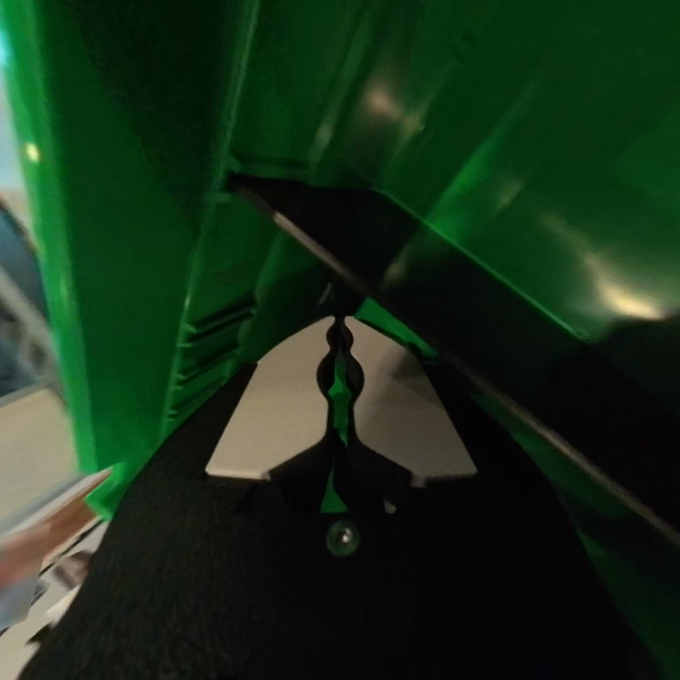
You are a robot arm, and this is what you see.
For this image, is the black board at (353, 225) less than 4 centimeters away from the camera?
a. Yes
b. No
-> b.
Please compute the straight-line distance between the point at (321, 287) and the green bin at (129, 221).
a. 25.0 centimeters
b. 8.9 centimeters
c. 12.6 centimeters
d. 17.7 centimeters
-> b.
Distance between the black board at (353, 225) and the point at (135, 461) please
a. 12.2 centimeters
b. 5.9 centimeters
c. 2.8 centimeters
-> a.
